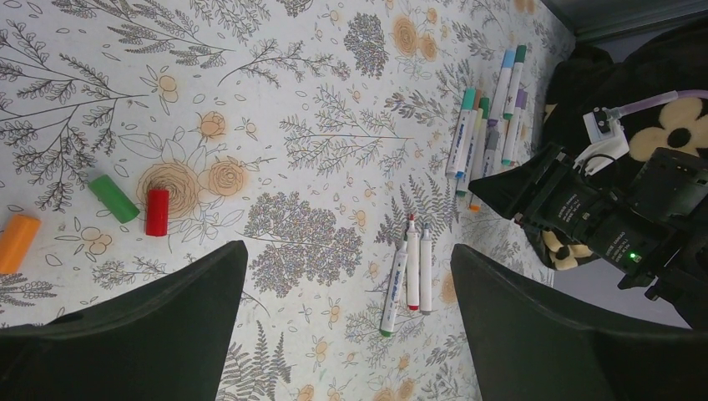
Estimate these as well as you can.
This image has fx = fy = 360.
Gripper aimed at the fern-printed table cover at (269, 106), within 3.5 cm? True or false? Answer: False.
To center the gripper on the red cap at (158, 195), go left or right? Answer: left
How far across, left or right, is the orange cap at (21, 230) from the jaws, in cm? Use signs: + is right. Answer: -17.6
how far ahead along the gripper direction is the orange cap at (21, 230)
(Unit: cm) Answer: 2.9
